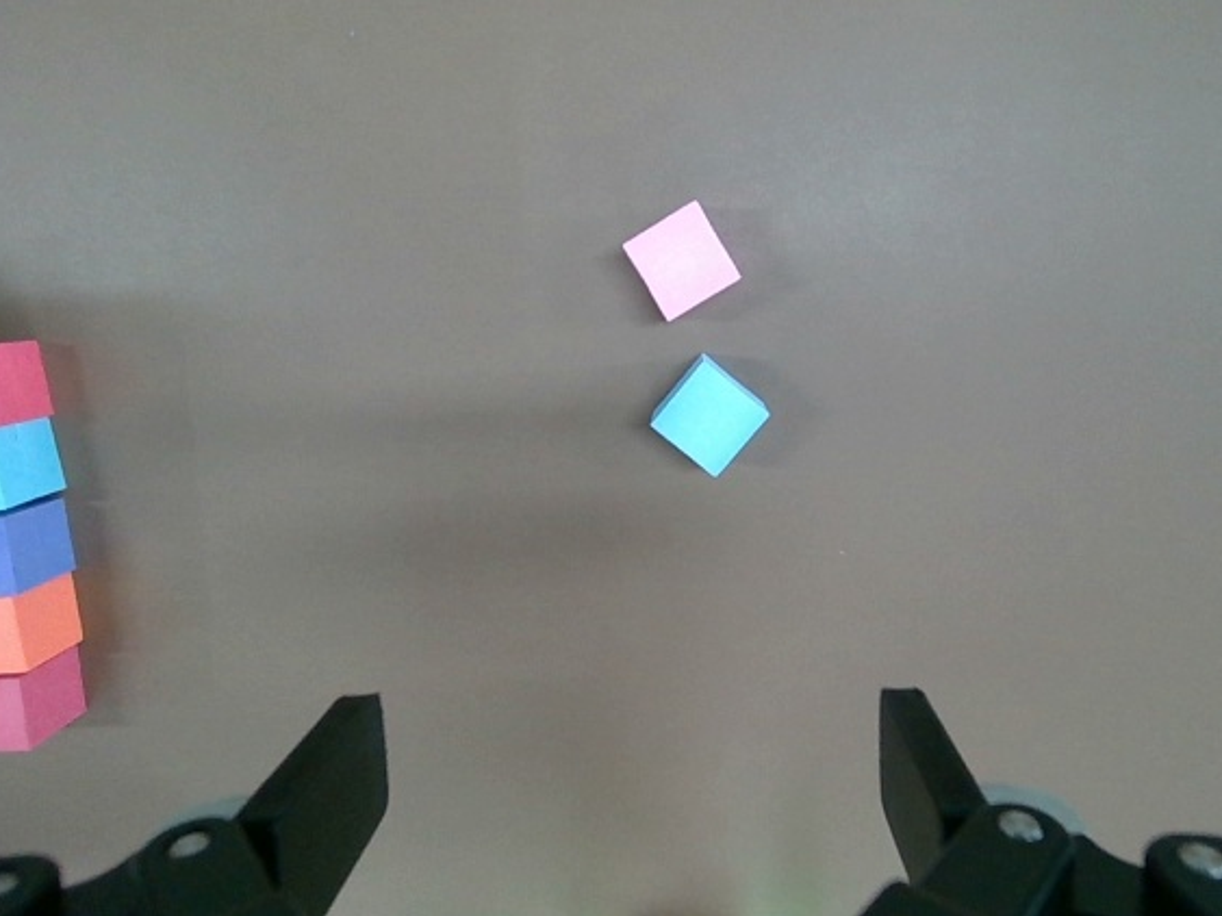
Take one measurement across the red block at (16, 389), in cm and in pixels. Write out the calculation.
Actual span: about 6.0 cm
Edge pixels: (8, 344), (22, 423)
Span in pixels = sqrt((22 - 8)^2 + (423 - 344)^2) = 80 px
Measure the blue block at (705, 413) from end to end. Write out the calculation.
Actual span: about 6.4 cm
Edge pixels: (673, 386), (744, 445)
Span in pixels = sqrt((744 - 673)^2 + (445 - 386)^2) = 92 px
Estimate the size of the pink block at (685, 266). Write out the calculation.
Actual span: about 6.2 cm
Edge pixels: (658, 221), (705, 300)
Span in pixels = sqrt((705 - 658)^2 + (300 - 221)^2) = 92 px
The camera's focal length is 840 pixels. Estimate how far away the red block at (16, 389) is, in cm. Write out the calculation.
Distance = focal length * actual span / span in pixels = 840 * 6.0 / 80 = 63.0 cm
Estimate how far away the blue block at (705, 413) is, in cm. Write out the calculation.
Distance = focal length * actual span / span in pixels = 840 * 6.4 / 92 = 58.4 cm
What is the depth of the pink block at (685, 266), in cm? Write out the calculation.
Distance = focal length * actual span / span in pixels = 840 * 6.2 / 92 = 56.6 cm
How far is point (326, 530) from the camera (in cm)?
66.7
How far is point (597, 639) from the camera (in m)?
0.677
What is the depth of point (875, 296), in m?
0.631
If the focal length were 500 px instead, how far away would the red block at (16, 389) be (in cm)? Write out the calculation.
Distance = focal length * actual span / span in pixels = 500 * 6.0 / 80 = 37.5 cm
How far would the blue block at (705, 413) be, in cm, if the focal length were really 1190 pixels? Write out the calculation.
Distance = focal length * actual span / span in pixels = 1190 * 6.4 / 92 = 82.8 cm
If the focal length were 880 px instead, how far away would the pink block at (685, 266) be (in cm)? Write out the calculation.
Distance = focal length * actual span / span in pixels = 880 * 6.2 / 92 = 59.3 cm
